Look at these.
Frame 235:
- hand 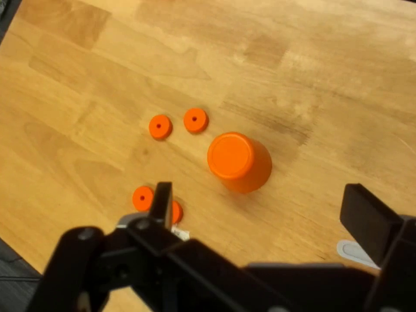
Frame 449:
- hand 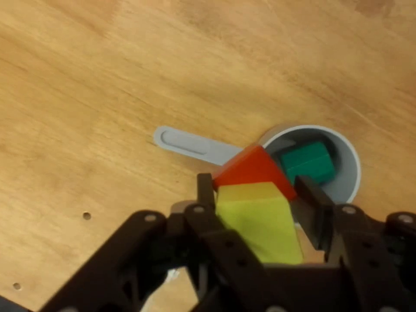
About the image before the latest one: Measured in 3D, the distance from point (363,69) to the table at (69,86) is 47.2 centimetres.
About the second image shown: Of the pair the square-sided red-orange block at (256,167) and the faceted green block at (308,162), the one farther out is the faceted green block.
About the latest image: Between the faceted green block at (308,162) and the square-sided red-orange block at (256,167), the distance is 13.0 centimetres.
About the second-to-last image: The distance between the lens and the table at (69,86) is 56.4 centimetres.
